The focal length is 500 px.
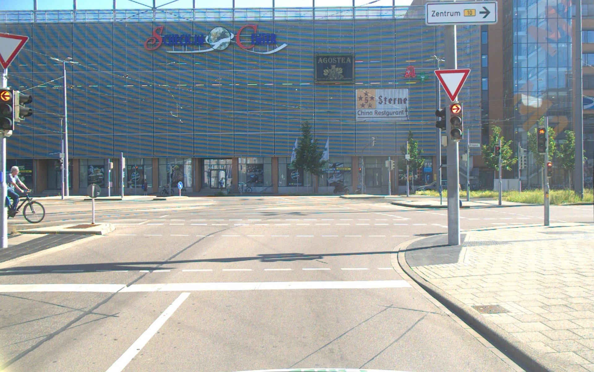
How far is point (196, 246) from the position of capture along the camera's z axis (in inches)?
454

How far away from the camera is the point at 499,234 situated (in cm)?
1370

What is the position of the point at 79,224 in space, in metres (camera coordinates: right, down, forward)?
(-7.27, 1.31, 16.31)

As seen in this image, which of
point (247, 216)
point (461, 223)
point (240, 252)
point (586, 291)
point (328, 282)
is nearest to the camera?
point (586, 291)

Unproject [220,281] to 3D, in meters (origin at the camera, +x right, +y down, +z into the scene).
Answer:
(-1.23, 1.42, 7.57)

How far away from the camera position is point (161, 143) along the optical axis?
6665 centimetres

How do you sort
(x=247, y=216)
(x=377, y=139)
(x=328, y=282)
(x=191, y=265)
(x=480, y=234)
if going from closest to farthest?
(x=328, y=282) < (x=191, y=265) < (x=480, y=234) < (x=247, y=216) < (x=377, y=139)

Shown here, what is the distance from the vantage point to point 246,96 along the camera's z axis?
6666 centimetres

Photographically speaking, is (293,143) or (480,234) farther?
(293,143)

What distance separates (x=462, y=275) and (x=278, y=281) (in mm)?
2919

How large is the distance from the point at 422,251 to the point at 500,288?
3973 mm

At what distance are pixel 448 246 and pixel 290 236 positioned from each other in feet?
14.6

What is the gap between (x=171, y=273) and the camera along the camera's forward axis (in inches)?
325

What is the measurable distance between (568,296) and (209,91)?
208ft

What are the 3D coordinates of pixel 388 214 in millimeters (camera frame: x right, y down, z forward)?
(3690, 1293, 21226)

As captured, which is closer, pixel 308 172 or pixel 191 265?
pixel 191 265

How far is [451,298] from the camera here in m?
6.51

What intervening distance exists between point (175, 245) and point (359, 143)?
55.9 meters

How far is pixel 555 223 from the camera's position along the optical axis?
57.1 ft

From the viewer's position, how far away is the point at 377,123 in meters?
66.2

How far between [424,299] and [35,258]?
23.9 ft

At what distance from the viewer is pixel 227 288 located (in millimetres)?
7221

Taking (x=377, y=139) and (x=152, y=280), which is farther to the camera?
(x=377, y=139)
